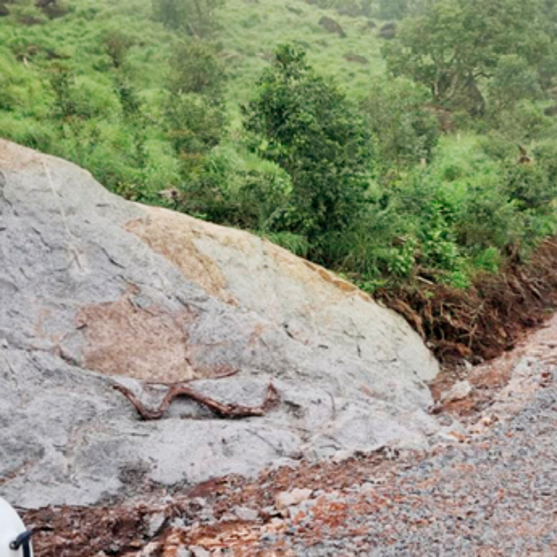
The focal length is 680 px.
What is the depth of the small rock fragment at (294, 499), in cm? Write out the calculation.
Opposite edges: (276, 501), (312, 492)
Real size ≈ 32.5 cm
Apparent size = √((312 - 276)² + (501 - 492)²) = 37 px
Depth = focal length · real size / apparent size = 680 · 32.5 / 37 = 597.3 cm
